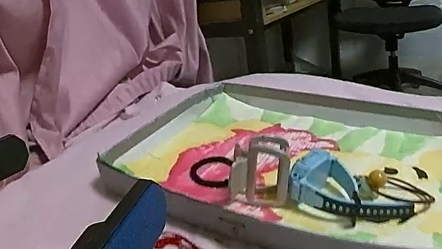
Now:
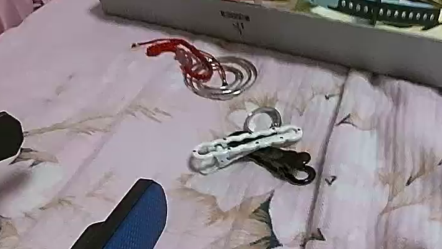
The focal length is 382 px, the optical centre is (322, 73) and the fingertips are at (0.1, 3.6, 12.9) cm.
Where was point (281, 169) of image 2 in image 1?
out of view
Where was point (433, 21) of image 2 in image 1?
[408, 214]
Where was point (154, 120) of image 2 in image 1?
out of view
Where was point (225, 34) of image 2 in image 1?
[222, 231]
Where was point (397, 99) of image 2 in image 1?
out of view
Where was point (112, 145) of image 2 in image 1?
out of view
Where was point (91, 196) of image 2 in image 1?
out of view
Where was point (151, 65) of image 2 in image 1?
out of view
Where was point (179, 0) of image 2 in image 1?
[179, 201]
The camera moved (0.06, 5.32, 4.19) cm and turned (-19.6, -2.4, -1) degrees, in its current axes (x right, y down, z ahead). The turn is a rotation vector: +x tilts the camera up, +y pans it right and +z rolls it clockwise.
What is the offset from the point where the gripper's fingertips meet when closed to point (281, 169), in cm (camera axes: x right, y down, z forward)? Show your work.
In image 1: out of view, so can't triangulate
Depth ≈ 17.9 cm
Right of the camera = (x − centre x) × depth ÷ focal length = (281 − 322) × 17.9 ÷ 382 = -1.9 cm
Down from the camera = (y − centre y) × depth ÷ focal length = (169 − 73) × 17.9 ÷ 382 = 4.5 cm
From the fingertips = (right, down, depth) − fingertips = (-1.9, 4.5, 17.9) − (0.1, 3.6, 12.9) = (-2.0, 0.9, 5.0) cm
If I closed now, would that point be between the fingertips? no
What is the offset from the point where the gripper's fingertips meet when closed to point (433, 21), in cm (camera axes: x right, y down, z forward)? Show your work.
In image 1: (408, 214)
Lens distortion: too large to triangulate
Depth ≈ 28.5 cm
Right of the camera ≈ 8.6 cm
Down from the camera ≈ -4.0 cm
From the fingertips = (right, down, depth) − fingertips = (8.6, -4.0, 28.5) − (0.1, 3.6, 12.9) = (8.5, -7.6, 15.6) cm
If I closed now, would that point be between the fingertips? no
